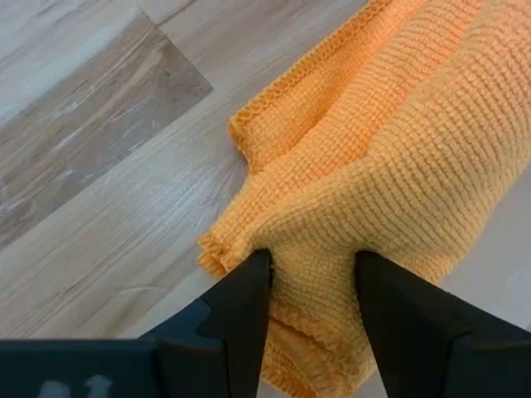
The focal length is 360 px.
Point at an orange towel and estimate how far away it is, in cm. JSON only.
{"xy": [390, 137], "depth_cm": 9.5}
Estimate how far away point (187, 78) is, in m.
0.116
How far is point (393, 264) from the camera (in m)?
0.093
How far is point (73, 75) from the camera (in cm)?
11.4
